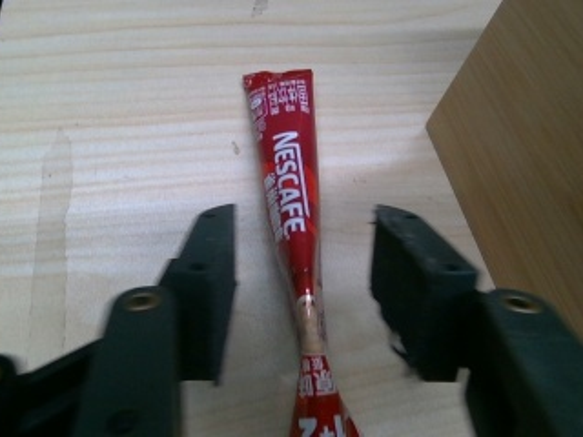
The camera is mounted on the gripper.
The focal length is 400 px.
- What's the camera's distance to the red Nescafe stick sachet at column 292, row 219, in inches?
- ~3.9 inches.
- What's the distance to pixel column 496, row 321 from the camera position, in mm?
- ~63 millimeters.
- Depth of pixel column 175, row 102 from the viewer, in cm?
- ~14.7 centimeters.
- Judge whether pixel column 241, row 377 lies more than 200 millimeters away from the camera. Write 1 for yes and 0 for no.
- 0
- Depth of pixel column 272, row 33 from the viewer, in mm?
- ~170 millimeters.
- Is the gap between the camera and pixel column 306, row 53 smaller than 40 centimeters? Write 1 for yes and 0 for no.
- 1
